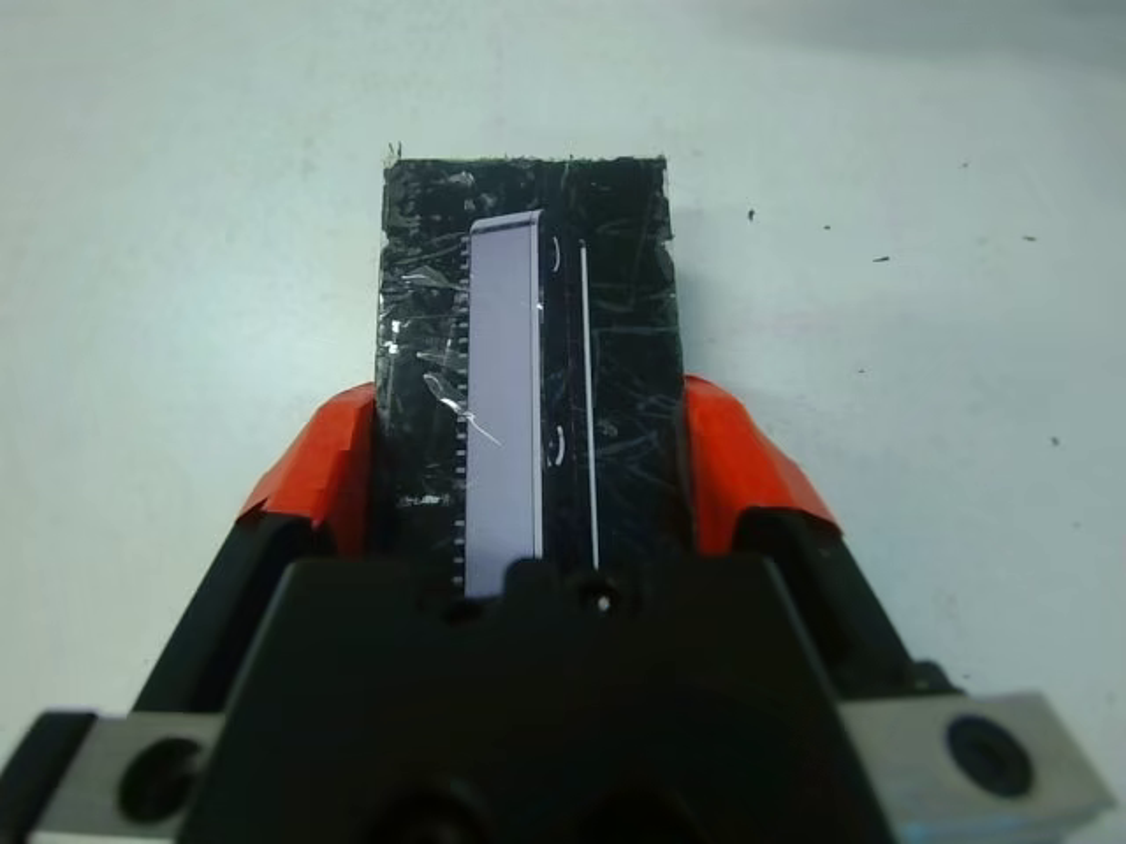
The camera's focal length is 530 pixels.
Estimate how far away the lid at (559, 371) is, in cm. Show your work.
Physical size ≈ 6.1 cm
Edges: (377, 381), (681, 365)
Apparent size = sqrt((681 - 377)^2 + (381 - 365)^2) = 304 px
Distance from the camera = focal length * physical size / apparent size = 530 * 6.1 / 304 = 10.6 cm
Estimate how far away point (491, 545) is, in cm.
9.7
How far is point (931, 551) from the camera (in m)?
0.104
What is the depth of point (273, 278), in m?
0.134
